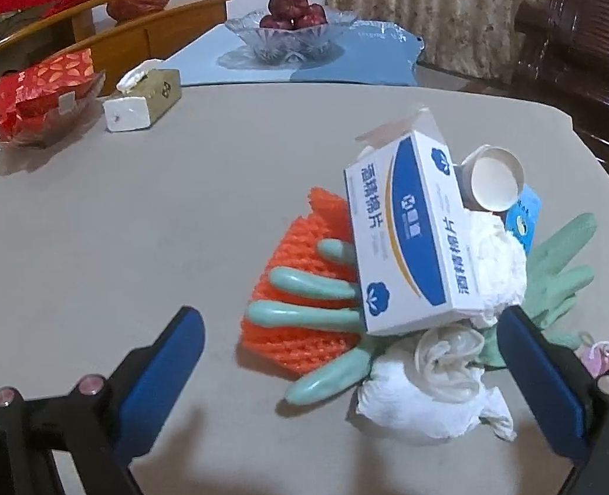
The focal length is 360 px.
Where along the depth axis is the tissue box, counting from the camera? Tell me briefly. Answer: About 18.2 inches.
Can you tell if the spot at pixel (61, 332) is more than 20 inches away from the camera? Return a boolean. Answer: false
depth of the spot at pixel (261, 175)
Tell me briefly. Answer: Close to 15.2 inches.
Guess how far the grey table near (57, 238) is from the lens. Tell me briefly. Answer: Estimated at 13.3 inches.
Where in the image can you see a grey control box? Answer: This photo doesn't show any grey control box.
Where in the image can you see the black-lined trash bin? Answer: I can't tell, because I don't see any black-lined trash bin.
